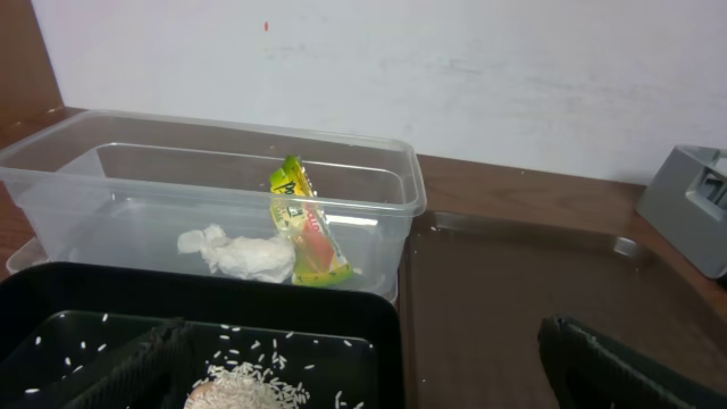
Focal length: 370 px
Depth reading at the pale wall near column 456, row 68? Report lengths in cm. Tell me briefly.
54.1 centimeters or so.
Depth reading at point column 139, row 314? Report lengths in cm. Tell me briefly.
28.1 centimeters or so.
Depth reading at point column 512, row 260? Report lengths in cm. Tell me briefly.
39.4 centimeters or so.
Depth reading at point column 25, row 42? Report lengths in cm. Tell me briefly.
52.4 centimeters or so.
Depth reading at point column 134, row 240? Report lengths in cm. Tell me briefly.
30.0 centimeters or so.
Depth reading at point column 222, row 351? Report lengths in cm. Tell me briefly.
26.4 centimeters or so.
What distance is point column 628, row 82 from the camera at? Report lengths in cm. Tell me briefly.
I'd estimate 53.9 centimeters.
